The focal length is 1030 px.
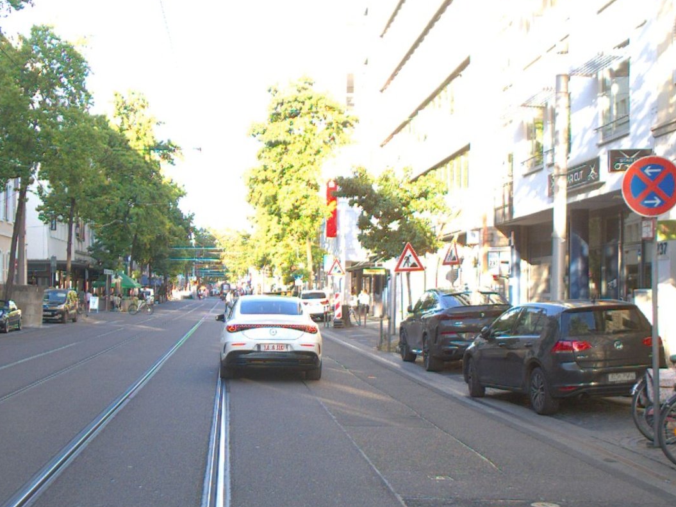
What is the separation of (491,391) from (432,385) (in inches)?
45.7

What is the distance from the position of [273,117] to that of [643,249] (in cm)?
4232

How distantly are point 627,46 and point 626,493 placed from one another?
1689cm

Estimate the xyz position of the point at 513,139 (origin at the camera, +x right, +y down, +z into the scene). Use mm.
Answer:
(5462, -3380, 32994)

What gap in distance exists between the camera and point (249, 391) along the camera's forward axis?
15.8m

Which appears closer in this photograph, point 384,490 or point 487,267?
point 384,490

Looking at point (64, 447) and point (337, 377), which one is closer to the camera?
point (64, 447)

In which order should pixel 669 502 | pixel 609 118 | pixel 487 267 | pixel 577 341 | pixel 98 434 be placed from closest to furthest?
1. pixel 669 502
2. pixel 98 434
3. pixel 577 341
4. pixel 609 118
5. pixel 487 267

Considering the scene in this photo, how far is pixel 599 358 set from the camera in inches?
543

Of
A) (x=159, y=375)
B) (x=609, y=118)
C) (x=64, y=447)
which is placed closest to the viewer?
(x=64, y=447)

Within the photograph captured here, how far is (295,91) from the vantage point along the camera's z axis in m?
64.7

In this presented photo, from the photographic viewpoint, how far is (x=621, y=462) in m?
9.88

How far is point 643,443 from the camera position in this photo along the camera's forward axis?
1083 cm

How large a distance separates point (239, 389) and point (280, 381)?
6.24 feet

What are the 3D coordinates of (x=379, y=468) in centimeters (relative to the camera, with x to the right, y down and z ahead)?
(37, 181, 917)

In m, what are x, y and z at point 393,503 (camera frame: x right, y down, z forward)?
(0.41, 1.76, 7.66)

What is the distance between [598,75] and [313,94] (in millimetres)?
40054

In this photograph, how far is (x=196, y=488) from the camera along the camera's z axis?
26.1ft

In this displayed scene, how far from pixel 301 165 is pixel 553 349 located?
51418 mm

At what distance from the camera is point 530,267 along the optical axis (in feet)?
121

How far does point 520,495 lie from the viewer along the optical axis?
26.3 feet

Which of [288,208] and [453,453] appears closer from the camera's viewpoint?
[453,453]

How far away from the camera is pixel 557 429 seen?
12095 millimetres
